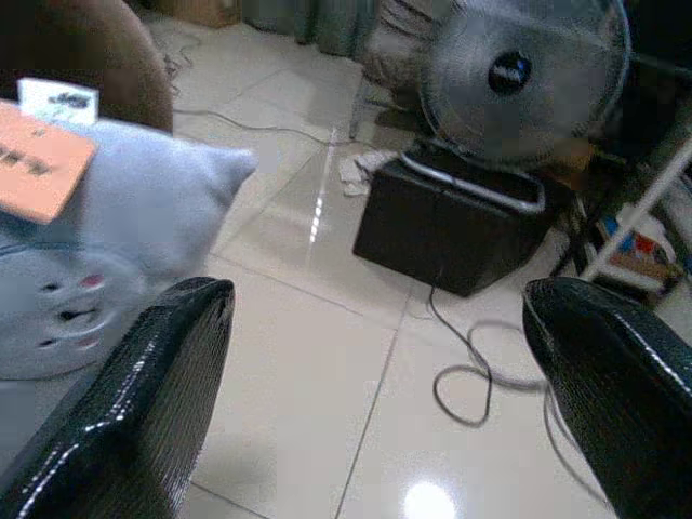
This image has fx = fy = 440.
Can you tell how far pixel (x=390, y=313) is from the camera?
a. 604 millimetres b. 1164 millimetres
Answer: b
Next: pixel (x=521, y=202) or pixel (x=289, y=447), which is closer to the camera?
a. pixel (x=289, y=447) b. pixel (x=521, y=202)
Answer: a
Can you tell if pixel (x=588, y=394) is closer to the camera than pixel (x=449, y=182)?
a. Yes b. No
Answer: a
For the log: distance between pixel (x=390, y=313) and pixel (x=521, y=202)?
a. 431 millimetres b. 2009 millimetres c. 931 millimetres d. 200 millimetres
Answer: a
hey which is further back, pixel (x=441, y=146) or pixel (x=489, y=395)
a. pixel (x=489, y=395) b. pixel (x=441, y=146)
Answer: b
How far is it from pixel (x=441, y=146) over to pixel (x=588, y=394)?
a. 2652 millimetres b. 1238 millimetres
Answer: b
